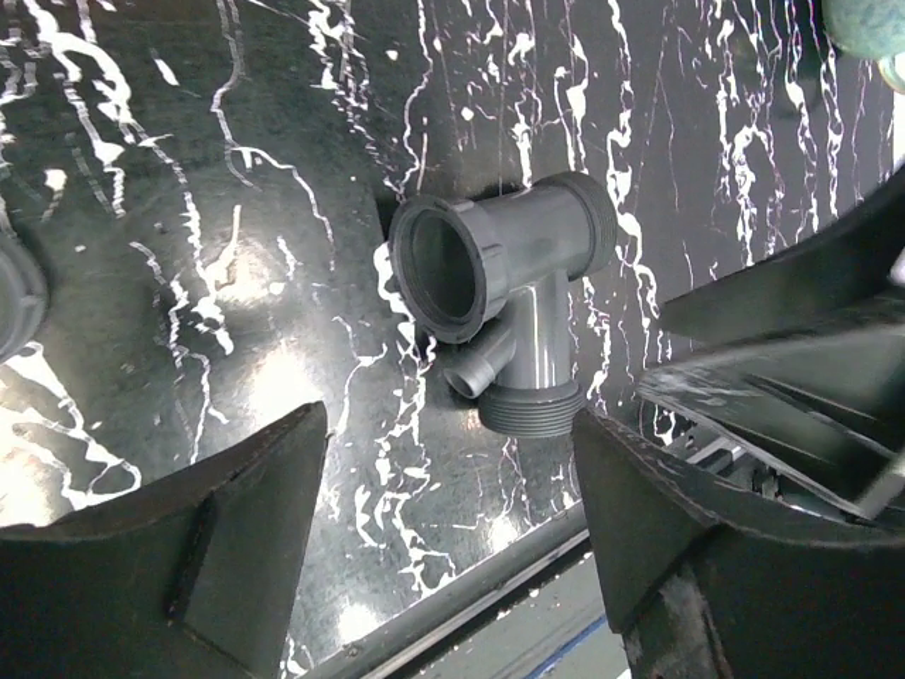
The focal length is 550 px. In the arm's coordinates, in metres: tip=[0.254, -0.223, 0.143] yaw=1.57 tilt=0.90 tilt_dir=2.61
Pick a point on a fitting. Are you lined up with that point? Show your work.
Fitting: at (485, 269)
Where the gripper would land if lowered vertically: (297, 353)
Error right in the image ≈ 0.059 m
Error up in the image ≈ 0.041 m
Image right, in the arm's axes = (cos(yaw), sin(yaw)) = (cos(1.57), sin(1.57)) = (0.001, 1.000)
Image up, in the arm's axes = (-sin(yaw), cos(yaw)) = (-1.000, 0.001)
Move = error right × image right + error up × image up = 0.059 × (0.001, 1.000) + 0.041 × (-1.000, 0.001) = (-0.041, 0.059) m
New position = tip + move = (0.254, -0.223) + (-0.041, 0.059) = (0.213, -0.164) m
Distance to move = √((-0.041)² + 0.059²) = 0.072 m
Lined up (within 0.02 m)? 0.072 ≥ 0.02, so no
